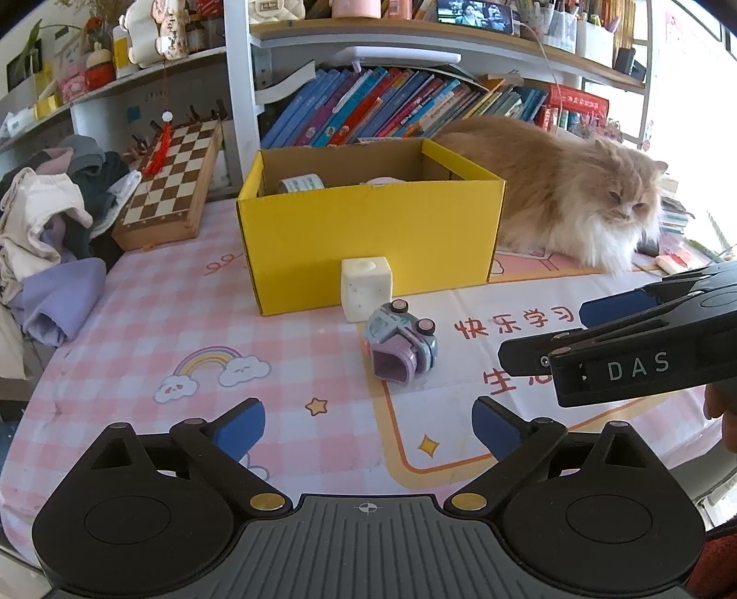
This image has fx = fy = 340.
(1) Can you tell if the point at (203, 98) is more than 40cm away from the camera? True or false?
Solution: true
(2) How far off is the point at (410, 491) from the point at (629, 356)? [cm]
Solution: 15.6
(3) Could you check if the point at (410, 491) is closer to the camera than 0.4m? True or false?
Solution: true
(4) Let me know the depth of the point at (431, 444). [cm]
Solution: 21.7
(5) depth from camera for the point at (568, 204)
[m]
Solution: 0.383
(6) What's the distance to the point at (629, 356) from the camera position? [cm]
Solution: 7.9
